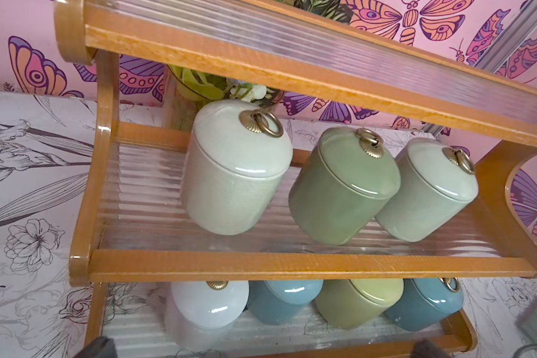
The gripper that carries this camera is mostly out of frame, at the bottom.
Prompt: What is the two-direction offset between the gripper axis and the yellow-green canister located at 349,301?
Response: Right 96 mm; down 179 mm.

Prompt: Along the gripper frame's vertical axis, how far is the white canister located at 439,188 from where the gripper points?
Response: Down 33 mm.

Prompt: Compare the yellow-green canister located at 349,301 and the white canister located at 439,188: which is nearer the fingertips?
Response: The white canister.

